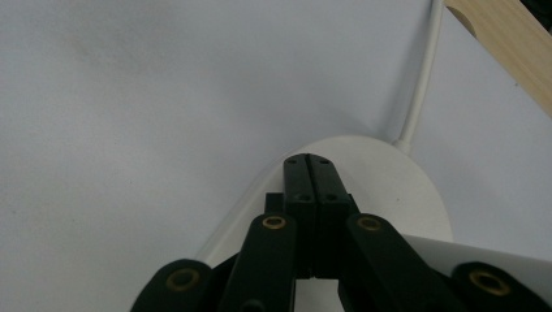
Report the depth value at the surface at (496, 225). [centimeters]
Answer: approx. 17.6 centimeters
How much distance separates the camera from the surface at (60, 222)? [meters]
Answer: approx. 0.119 meters
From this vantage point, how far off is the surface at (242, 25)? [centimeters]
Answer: approx. 15.2 centimeters
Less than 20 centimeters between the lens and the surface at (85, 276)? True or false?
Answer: true
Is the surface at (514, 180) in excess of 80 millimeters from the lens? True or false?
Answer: true
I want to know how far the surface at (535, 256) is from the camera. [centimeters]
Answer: approx. 17.9 centimeters
